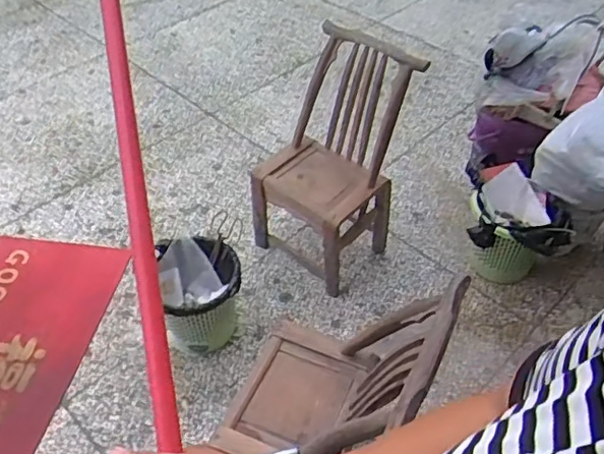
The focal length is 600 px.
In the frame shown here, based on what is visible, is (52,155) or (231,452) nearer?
(231,452)

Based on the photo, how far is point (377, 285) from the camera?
1.97 meters

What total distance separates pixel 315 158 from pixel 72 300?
0.94 m

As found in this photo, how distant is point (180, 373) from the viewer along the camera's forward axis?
177.9cm

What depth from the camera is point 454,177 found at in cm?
226.8

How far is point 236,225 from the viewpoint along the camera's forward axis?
221.2 centimetres

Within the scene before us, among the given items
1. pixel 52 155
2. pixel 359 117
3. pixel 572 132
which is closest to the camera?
pixel 572 132

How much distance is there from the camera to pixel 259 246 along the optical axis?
2130 mm

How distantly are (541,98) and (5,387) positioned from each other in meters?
1.80

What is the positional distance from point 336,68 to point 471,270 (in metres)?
1.16

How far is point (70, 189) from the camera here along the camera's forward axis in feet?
7.95

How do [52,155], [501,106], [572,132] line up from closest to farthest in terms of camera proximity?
[572,132] → [501,106] → [52,155]

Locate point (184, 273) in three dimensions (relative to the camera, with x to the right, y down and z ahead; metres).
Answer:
(-0.357, 0.141, 1.809)

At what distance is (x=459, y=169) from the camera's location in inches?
89.93

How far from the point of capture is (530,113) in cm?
182.8

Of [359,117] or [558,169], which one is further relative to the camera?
[359,117]

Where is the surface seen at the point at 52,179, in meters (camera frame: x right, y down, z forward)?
(-1.037, -0.196, 2.474)

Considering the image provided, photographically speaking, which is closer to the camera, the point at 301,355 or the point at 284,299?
the point at 301,355

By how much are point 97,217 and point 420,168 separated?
1.26 meters

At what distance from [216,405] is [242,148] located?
120.7 cm

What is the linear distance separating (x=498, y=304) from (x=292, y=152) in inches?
32.50

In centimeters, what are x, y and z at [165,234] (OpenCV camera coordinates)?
(-51.1, 2.8, 222.6)

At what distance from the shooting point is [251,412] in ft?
4.39
